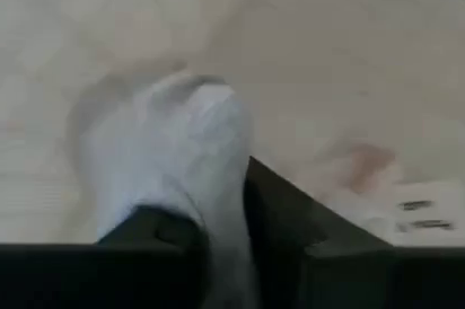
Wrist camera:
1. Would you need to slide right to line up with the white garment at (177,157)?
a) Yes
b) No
b
